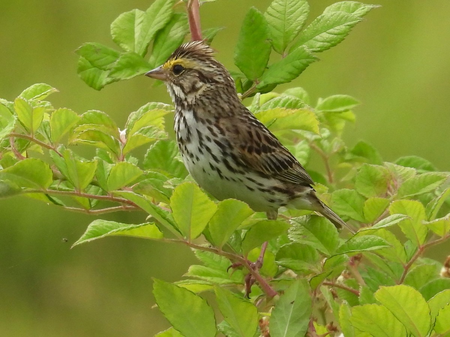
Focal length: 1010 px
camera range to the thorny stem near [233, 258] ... 42.6 cm
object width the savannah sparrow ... 4.8 cm
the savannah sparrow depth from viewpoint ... 55.9 cm
